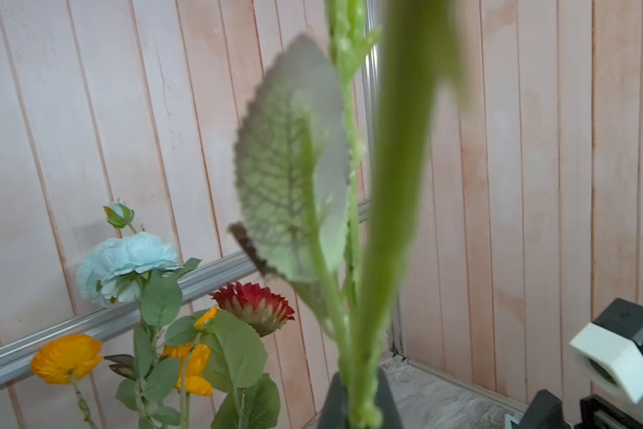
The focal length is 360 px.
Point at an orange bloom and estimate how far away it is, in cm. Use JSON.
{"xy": [67, 356], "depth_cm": 37.1}
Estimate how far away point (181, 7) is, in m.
0.563
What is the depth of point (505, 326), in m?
0.772
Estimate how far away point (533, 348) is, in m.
0.742
